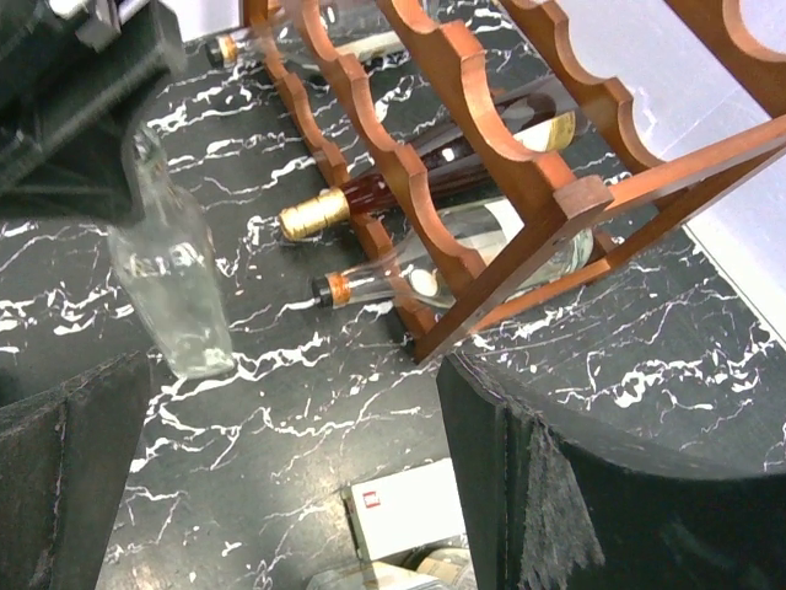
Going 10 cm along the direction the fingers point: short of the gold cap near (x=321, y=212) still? yes
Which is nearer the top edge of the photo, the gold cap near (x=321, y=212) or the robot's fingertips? the gold cap near (x=321, y=212)
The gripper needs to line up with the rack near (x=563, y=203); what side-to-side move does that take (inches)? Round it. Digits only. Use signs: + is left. -5
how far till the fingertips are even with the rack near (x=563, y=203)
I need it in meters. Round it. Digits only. 0.11
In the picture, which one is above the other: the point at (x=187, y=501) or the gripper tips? the gripper tips
